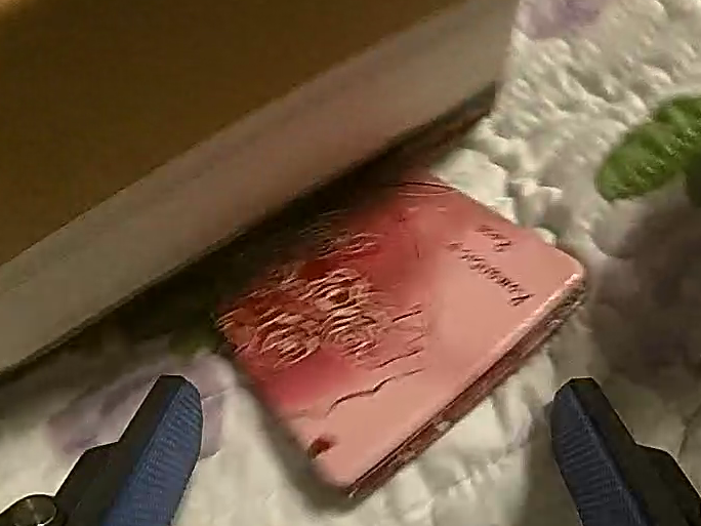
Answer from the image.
**If the image were flipped top to bottom before planning, on which side, left or right, would the box near (70,96) appear?**
left

**If this photo were flipped left to right, which half would the part of the box near (70,96) appear in, left or right?**
right

